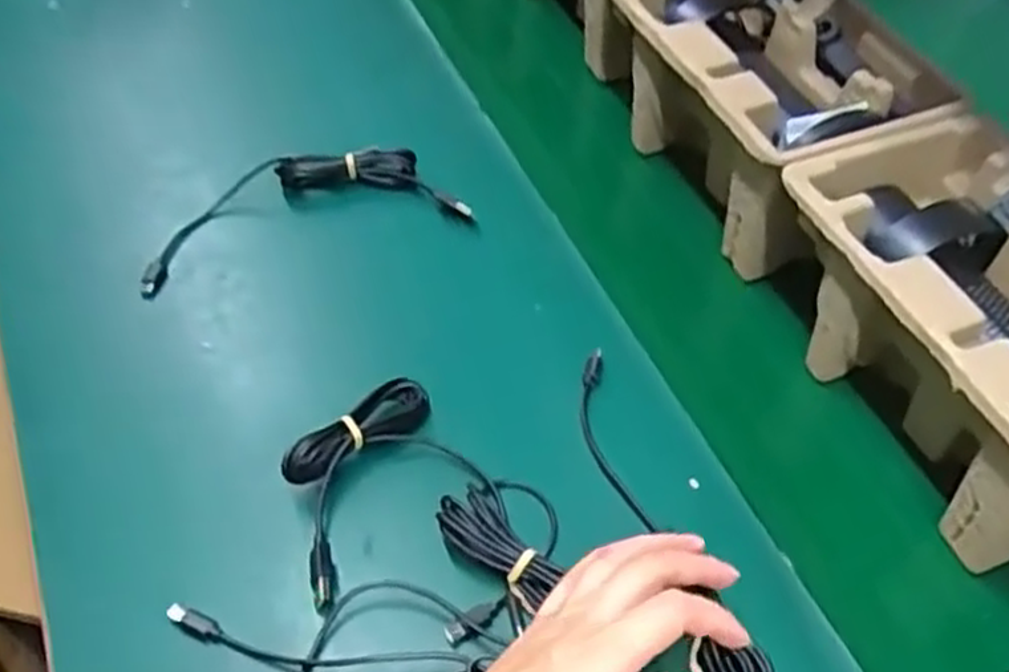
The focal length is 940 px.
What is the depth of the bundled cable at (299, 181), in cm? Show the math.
Opposite edges: (139, 289), (472, 210)
True size ~ 22.7 cm
Size in the image = sqrt((472 - 139)**2 + (289 - 210)**2) = 342 px
Depth = focal length * true size / size in the image = 940 * 22.7 / 342 = 62.4 cm
